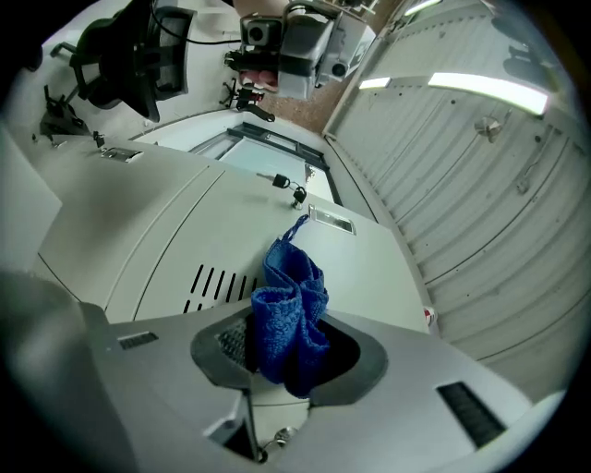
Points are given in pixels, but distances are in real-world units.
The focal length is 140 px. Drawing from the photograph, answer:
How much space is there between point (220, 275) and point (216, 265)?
11 mm

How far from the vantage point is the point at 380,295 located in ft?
0.620

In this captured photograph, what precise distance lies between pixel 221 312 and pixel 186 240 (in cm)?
10.0

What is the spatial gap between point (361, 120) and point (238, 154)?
2.623 meters

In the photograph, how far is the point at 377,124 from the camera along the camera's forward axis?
74.28 inches

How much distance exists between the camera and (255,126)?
2.772 meters

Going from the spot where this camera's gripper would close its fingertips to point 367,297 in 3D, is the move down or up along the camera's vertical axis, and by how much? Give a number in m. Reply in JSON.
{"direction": "down", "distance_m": 0.040}

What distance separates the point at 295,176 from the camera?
2.060 m

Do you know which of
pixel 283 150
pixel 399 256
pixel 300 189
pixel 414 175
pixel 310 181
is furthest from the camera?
pixel 283 150

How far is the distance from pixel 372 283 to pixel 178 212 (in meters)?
0.291

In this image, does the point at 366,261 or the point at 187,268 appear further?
the point at 366,261

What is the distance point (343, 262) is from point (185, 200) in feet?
0.785

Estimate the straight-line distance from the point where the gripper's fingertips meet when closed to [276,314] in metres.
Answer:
0.047

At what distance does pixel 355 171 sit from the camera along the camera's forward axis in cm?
210.5

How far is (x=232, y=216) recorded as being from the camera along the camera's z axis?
0.561ft

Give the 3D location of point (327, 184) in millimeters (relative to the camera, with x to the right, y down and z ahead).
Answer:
(607, -878, 2426)

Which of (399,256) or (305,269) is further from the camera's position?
(399,256)

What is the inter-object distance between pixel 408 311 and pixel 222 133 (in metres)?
3.060

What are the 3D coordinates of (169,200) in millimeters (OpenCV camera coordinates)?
(-162, -42, 144)

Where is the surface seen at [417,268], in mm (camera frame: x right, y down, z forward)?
(1119, 324, 996)

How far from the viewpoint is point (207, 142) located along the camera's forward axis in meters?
1.685

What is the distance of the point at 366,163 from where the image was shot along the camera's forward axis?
205.4 cm

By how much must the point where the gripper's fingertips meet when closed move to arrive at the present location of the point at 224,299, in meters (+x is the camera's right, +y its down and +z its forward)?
(-0.055, 0.007, 0.004)

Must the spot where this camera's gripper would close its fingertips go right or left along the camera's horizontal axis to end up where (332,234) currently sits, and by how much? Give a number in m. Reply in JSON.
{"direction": "right", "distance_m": 0.073}

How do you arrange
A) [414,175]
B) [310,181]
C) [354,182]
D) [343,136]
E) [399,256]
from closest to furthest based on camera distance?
[399,256] → [414,175] → [354,182] → [310,181] → [343,136]

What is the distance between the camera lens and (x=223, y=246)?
142 mm

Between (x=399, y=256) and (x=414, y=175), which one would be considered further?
(x=414, y=175)
